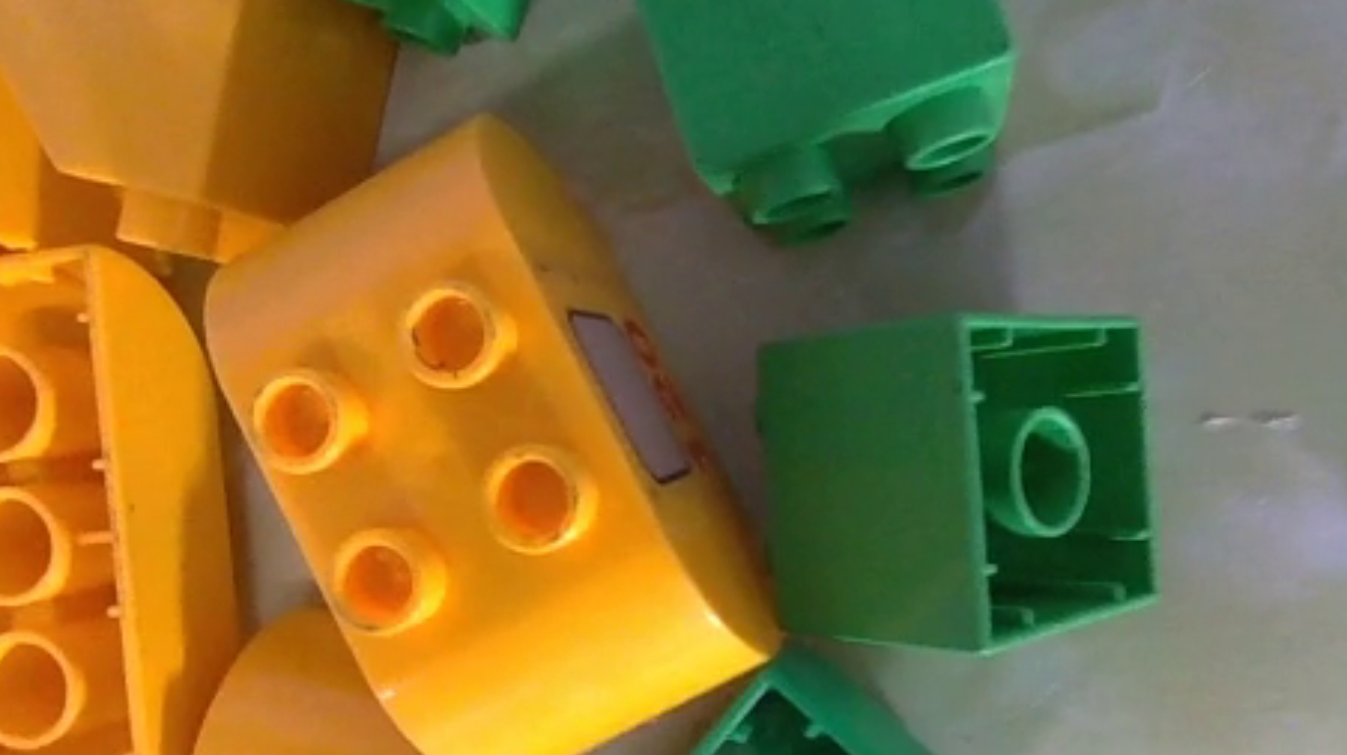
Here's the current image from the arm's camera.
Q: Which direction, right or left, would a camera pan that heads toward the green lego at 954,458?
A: right
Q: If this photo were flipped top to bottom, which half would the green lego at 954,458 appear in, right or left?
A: right
